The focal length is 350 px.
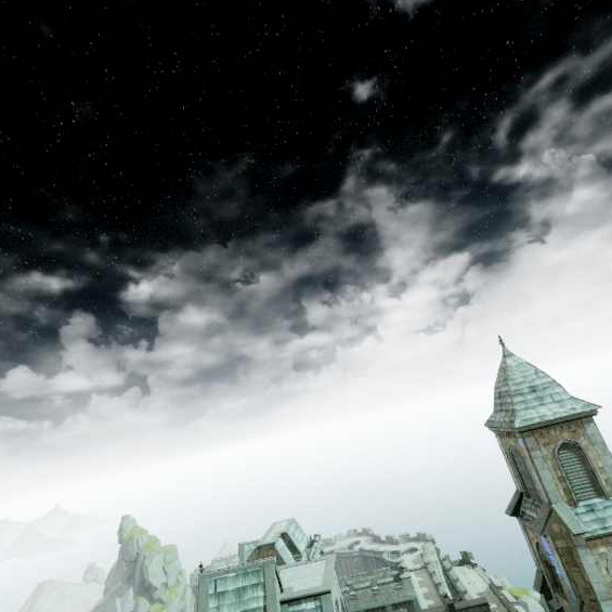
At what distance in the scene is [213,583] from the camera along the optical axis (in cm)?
2436

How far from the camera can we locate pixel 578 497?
23.0 metres

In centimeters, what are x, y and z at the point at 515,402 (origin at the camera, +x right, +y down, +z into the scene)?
(1506, 706, 2560)

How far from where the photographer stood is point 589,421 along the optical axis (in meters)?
24.2

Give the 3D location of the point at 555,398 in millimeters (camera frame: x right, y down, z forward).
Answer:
(17717, 6651, 25315)

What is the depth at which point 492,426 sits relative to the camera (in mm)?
27998

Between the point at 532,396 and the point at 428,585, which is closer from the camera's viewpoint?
the point at 532,396

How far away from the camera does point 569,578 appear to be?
2183 cm

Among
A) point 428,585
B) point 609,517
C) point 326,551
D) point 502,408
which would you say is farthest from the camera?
point 326,551

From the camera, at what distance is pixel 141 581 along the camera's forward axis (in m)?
74.5

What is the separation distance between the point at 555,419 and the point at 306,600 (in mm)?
20993

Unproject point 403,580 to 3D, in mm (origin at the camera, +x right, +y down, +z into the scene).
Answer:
(11527, 32866, 42183)

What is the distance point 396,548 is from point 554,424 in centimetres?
5931

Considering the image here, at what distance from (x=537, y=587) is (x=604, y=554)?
6.65 metres

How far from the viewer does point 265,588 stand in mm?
23548

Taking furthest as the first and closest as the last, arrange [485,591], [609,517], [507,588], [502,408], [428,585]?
1. [507,588]
2. [428,585]
3. [485,591]
4. [502,408]
5. [609,517]

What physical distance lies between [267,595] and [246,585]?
1612mm

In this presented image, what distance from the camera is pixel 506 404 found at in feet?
88.4

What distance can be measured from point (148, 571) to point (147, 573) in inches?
15.6

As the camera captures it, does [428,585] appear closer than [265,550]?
No

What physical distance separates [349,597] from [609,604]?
30661 mm

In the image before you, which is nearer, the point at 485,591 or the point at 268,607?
the point at 268,607

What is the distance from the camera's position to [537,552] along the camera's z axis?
25245 millimetres
